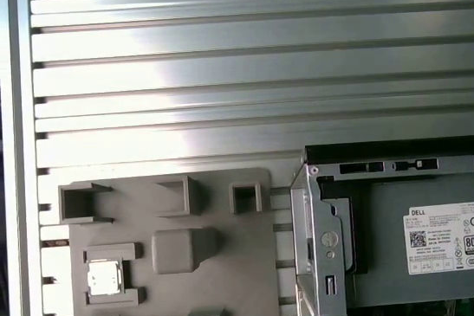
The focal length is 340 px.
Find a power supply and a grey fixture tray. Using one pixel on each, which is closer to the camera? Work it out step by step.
Power supply: pixel (451, 247), depth ≈ 21.7 cm
Grey fixture tray: pixel (216, 282), depth ≈ 36.6 cm
Compare the depths: 21.7 < 36.6
Answer: power supply
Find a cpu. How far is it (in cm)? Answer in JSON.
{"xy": [103, 276], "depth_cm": 35.1}
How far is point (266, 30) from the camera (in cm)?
38.3
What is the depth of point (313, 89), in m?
0.382
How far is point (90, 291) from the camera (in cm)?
35.1
